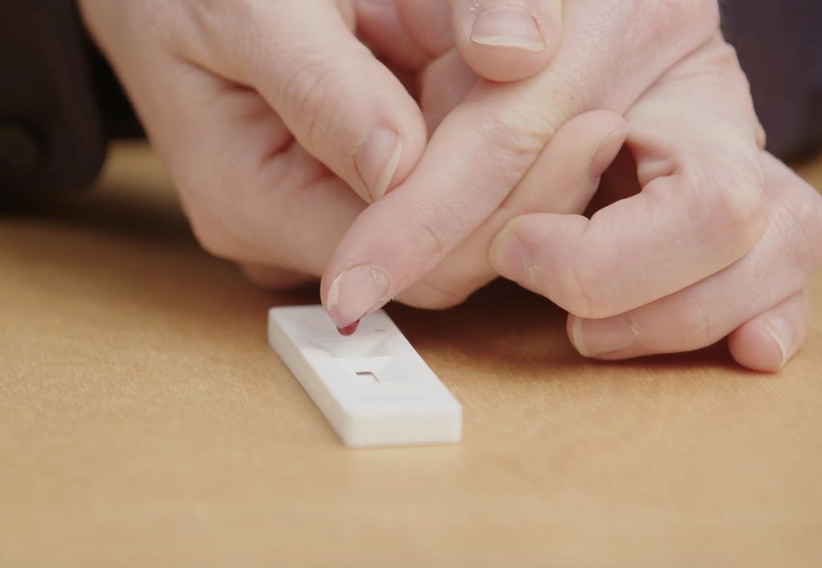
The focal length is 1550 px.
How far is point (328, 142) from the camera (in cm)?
30.2
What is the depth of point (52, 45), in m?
0.397
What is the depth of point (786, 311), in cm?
31.0
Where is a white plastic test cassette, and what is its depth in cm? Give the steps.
Pixel: (365, 379)
Edge pixels: (268, 314), (458, 440)
Size in the image = √((458 − 268)² + (440 − 314)²) = 228 px
Real size ≈ 4.1 cm
Depth = focal length × real size ÷ size in the image = 1550 × 4.1 ÷ 228 = 27.9 cm
